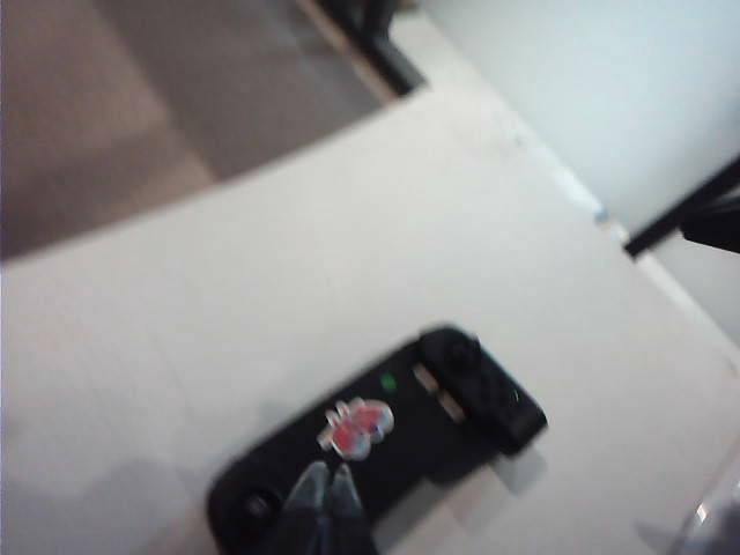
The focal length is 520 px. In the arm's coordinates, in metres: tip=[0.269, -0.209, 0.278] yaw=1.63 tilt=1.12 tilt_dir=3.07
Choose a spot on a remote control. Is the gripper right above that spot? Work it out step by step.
Remote control: at (452, 398)
Spot straight below the gripper: below the image
Error right in the image: about 0.124 m
Error up in the image: about 0.119 m
Image right, in the arm's axes = (cos(yaw), sin(yaw)) = (cos(1.63), sin(1.63)) = (-0.059, 0.998)
Image up, in the arm's axes = (-sin(yaw), cos(yaw)) = (-0.998, -0.059)
Move = error right * image right + error up * image up = 0.124 * (-0.059, 0.998) + 0.119 * (-0.998, -0.059) = (-0.126, 0.117) m
Goal = tip + move = (0.269, -0.209) + (-0.126, 0.117) = (0.143, -0.092) m
Length of the move = sqrt((-0.126)^2 + 0.117^2) = 0.172 m
Lined up (within 0.02 m)? 0.172 >= 0.02, so no
